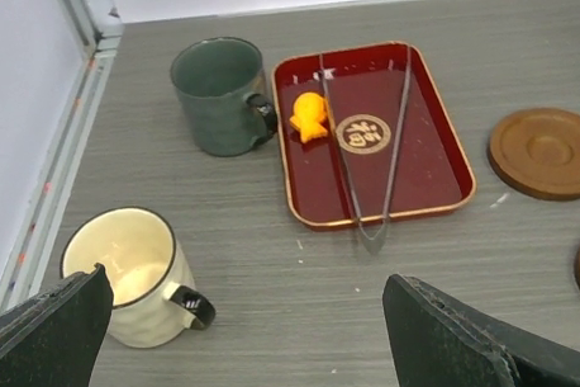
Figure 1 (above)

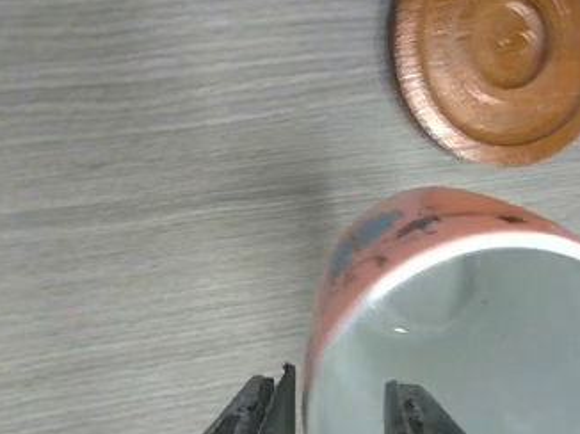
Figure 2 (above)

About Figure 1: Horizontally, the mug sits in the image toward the left.
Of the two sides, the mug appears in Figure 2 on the right.
